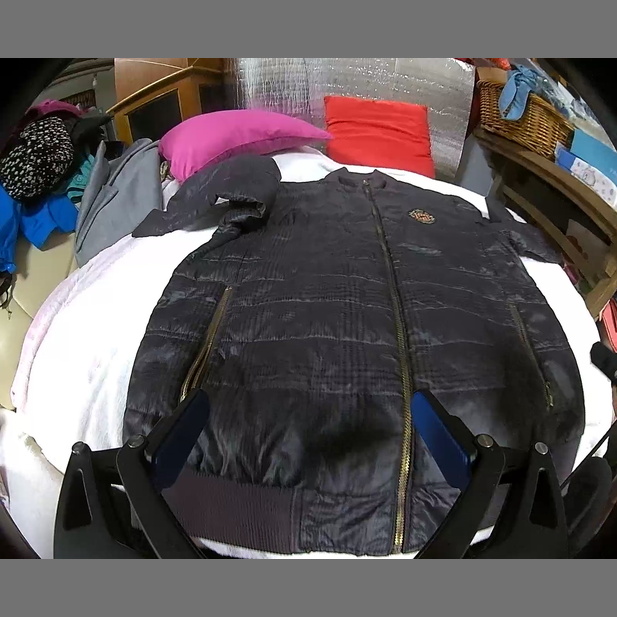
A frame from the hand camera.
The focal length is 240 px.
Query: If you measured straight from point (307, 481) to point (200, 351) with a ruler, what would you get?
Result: Around 13.9 centimeters
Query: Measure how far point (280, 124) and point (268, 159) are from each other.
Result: Around 18.4 centimeters
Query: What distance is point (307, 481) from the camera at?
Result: Around 12.8 centimeters
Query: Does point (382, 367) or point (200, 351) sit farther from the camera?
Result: Point (200, 351)
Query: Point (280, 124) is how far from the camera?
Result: Around 40.8 centimeters
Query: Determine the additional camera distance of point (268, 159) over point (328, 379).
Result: Around 18.3 centimeters
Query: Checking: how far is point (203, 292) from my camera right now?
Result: Around 23.6 centimeters
